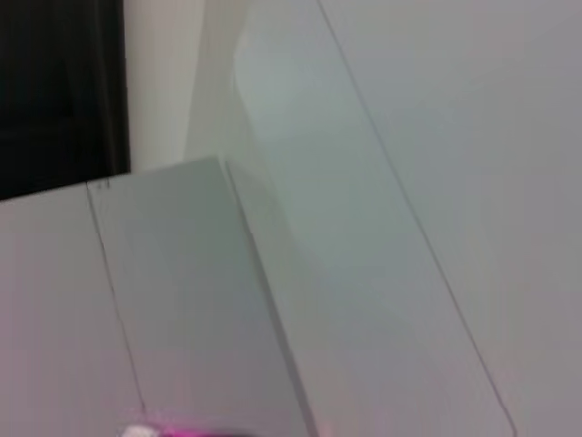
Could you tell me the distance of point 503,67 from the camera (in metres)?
0.468

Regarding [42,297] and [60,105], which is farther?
[60,105]

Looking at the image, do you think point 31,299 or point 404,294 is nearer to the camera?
point 404,294

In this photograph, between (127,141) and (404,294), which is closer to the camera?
(404,294)

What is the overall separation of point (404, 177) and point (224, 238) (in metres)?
0.817

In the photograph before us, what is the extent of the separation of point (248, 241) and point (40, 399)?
1.924 feet

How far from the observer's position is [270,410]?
50.03 inches

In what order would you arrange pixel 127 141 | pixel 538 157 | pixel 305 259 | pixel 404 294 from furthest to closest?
pixel 127 141, pixel 305 259, pixel 404 294, pixel 538 157

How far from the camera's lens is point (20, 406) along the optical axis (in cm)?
122.4

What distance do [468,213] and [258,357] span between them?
0.861 meters

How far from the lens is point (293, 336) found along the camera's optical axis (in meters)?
1.248

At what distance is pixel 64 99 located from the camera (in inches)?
136.37

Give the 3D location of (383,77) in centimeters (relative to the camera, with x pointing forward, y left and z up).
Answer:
(63.8, -9.9, 16.5)

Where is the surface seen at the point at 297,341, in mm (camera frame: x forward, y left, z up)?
(1226, -2, -269)

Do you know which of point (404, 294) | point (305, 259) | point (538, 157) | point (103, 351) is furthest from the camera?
point (103, 351)

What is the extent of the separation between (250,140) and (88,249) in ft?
1.672

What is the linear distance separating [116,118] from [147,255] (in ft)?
6.605

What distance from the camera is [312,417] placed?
49.75 inches

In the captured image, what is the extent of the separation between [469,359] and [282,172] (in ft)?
1.682

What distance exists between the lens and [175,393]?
126.4 cm

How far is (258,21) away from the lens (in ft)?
3.065

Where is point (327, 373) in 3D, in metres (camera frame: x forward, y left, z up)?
(1.082, -0.060, -0.299)

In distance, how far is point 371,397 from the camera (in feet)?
2.945
